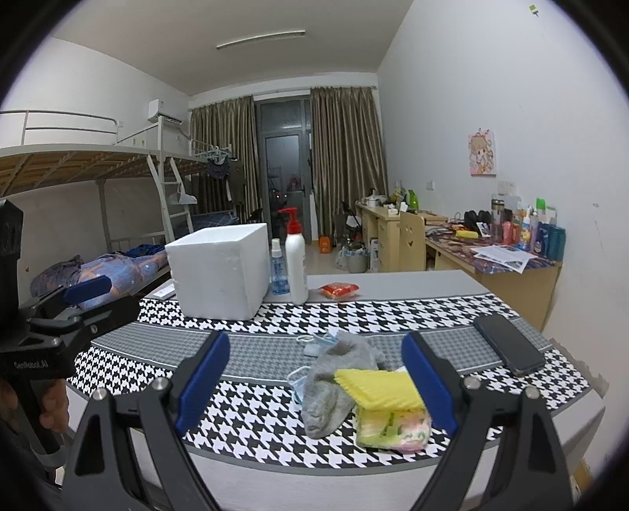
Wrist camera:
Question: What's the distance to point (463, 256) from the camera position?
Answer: approximately 756 mm

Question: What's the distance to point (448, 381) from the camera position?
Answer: approximately 74 mm

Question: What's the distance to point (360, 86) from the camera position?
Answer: approximately 3196 mm

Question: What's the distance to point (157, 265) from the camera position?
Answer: approximately 1686 mm

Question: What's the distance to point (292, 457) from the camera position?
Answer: approximately 183 mm

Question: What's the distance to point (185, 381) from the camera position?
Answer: approximately 73 mm

